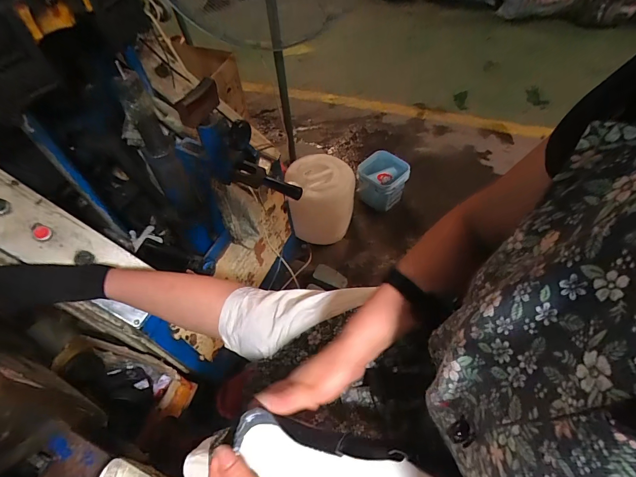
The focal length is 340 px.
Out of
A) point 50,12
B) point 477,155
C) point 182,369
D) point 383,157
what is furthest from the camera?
point 477,155

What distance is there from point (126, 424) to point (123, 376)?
22.2 cm

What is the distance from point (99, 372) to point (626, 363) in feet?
3.878

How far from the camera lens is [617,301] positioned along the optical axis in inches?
6.62

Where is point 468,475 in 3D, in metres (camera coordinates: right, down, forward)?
(0.131, 0.206, 0.292)

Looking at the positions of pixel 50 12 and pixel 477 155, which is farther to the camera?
pixel 477 155

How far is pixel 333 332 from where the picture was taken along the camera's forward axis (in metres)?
0.517

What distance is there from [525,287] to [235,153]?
21.78 inches

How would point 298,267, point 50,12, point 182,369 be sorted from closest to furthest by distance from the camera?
point 50,12 < point 182,369 < point 298,267

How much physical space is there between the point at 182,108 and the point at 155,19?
0.320m

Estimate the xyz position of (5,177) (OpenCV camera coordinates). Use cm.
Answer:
(-62.8, -12.3, 67.6)

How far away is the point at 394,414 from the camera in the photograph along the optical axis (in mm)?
447

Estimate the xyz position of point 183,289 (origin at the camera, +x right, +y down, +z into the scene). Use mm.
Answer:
(-241, 92, 603)

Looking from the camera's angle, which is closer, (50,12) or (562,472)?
(562,472)

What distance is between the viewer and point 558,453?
0.180 metres

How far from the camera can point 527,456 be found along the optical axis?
19.8 cm

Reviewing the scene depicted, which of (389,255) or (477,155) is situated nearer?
(389,255)

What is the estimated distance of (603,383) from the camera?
0.164m

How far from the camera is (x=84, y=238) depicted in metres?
0.730

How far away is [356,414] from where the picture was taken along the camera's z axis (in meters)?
0.501

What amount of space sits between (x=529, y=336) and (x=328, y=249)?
1407mm

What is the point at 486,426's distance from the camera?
0.245 meters

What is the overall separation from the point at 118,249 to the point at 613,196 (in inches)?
33.07
